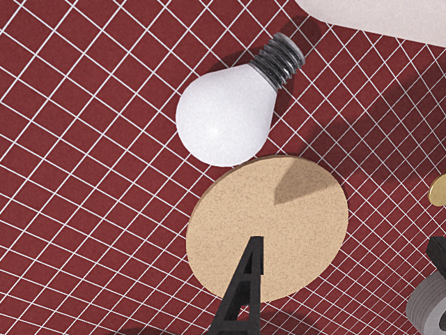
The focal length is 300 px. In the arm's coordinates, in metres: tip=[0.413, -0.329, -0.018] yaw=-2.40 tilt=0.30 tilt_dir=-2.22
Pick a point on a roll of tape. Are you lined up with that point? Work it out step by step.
Roll of tape: pixel (433, 307)
Going straight down, the gripper lands at: (307, 202)
Error right in the image ~ 0.098 m
Error up in the image ~ -0.095 m
Image right, in the arm's axes = (cos(yaw), sin(yaw)) = (cos(-2.40), sin(-2.40)) = (-0.737, -0.675)
Image up, in the arm's axes = (-sin(yaw), cos(yaw)) = (0.675, -0.737)
Move = error right * image right + error up * image up = 0.098 * (-0.737, -0.675) + (-0.095) * (0.675, -0.737) = (-0.136, 0.004) m
Target = tip + move = (0.413, -0.329) + (-0.136, 0.004) = (0.277, -0.325) m
Distance to move = sqrt((-0.136)**2 + 0.004**2) = 0.136 m
Lined up (within 0.02 m)? 0.136 >= 0.02, so no
